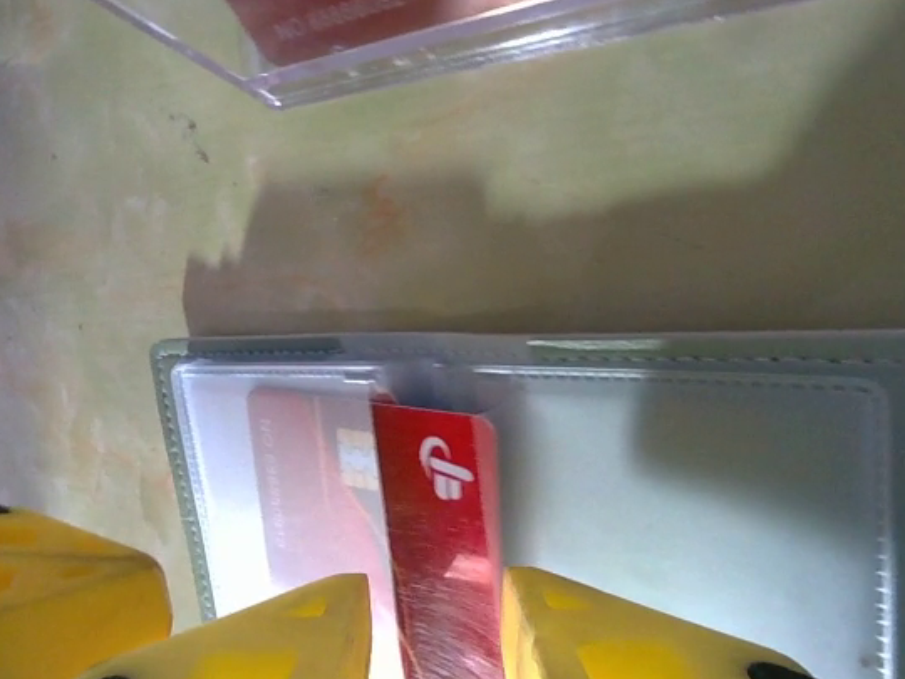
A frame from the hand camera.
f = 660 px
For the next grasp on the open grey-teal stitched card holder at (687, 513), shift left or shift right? Right.
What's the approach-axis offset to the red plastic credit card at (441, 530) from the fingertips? 0.6 inches.
